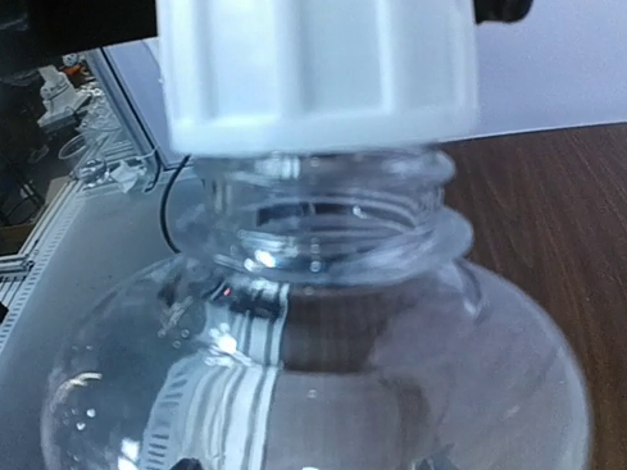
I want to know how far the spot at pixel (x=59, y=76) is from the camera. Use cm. 107.6 cm
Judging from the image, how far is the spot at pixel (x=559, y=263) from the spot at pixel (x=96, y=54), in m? 0.710 m
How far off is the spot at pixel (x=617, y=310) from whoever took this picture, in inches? 14.1 in
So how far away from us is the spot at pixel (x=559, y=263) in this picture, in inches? 16.5 in
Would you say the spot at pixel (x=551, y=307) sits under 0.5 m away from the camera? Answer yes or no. yes
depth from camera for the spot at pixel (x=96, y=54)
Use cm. 59.4 cm
